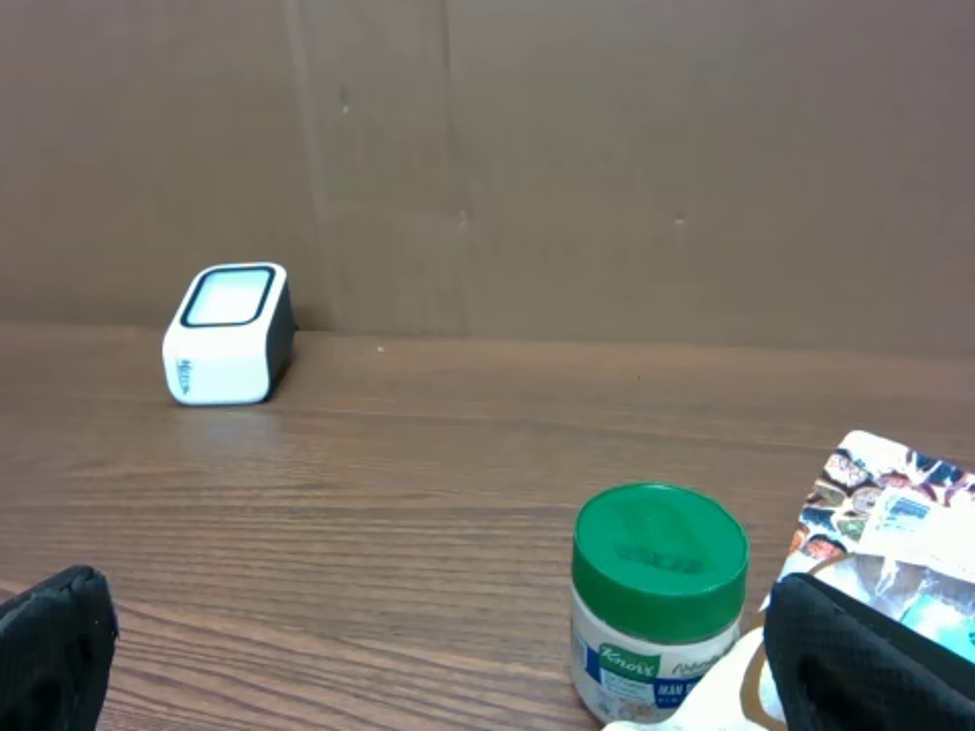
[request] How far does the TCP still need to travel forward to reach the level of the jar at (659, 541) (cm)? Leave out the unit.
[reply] 12.8
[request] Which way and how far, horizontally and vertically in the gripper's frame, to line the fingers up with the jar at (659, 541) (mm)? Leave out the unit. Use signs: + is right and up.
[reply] [77, -94]
